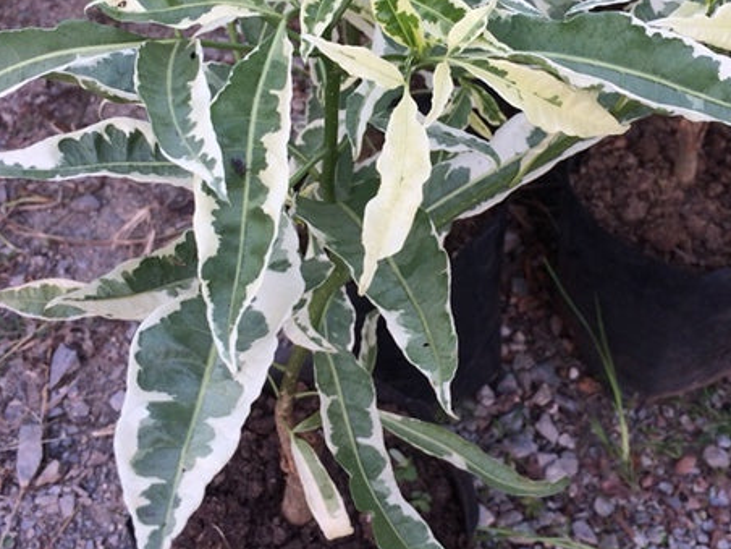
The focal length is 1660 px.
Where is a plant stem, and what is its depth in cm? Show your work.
Pixel: (283, 434)
Edges: (291, 348), (293, 523)
Size in the image = sqrt((293 - 291)**2 + (523 - 348)**2) = 175 px
True size ~ 9.3 cm
Distance = focal length * true size / size in the image = 1660 * 9.3 / 175 = 88.2 cm
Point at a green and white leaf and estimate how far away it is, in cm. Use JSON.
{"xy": [190, 408], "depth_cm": 67.5}
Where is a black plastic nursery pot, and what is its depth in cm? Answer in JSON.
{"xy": [657, 308], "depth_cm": 106.0}
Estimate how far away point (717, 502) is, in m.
1.086
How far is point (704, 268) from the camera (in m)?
1.044
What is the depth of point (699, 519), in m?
1.077
